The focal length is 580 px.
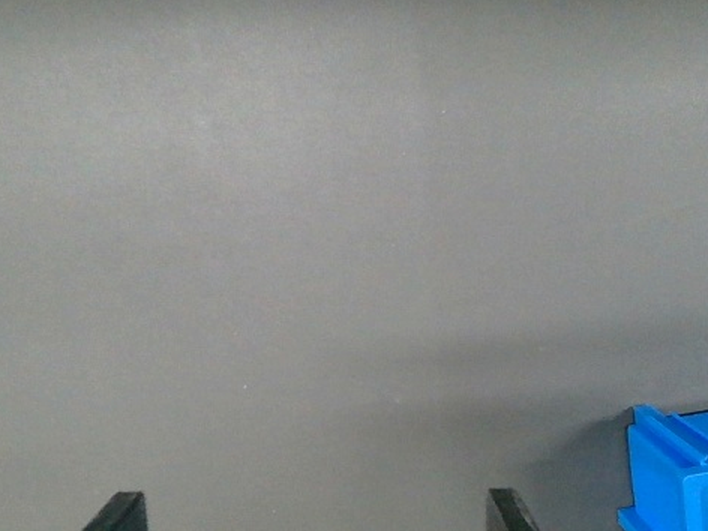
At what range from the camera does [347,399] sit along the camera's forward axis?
23.65 inches

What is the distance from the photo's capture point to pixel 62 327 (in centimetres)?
59.7

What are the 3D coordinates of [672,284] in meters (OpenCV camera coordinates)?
(0.321, 0.019, 0.581)

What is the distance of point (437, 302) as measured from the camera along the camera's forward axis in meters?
0.59

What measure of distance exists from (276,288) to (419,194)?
170mm

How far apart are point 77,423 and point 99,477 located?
0.214 feet

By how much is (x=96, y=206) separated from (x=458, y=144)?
14.21 inches

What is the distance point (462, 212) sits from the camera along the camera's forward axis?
22.72 inches

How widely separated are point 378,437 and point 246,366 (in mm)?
158

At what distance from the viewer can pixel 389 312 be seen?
589 millimetres

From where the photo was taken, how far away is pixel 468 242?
0.58 meters

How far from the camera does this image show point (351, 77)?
0.56 meters

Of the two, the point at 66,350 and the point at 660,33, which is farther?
the point at 66,350

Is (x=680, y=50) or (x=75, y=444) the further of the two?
(x=75, y=444)

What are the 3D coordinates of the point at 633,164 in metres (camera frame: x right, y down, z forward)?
(0.271, -0.098, 0.569)

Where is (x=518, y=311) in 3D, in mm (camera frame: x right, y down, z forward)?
(166, 47, 587)

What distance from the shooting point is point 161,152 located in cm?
57.6

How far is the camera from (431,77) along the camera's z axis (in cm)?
56.3

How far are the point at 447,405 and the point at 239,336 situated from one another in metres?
0.23

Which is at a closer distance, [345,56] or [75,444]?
[345,56]

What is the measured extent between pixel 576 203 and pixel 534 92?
0.11 m
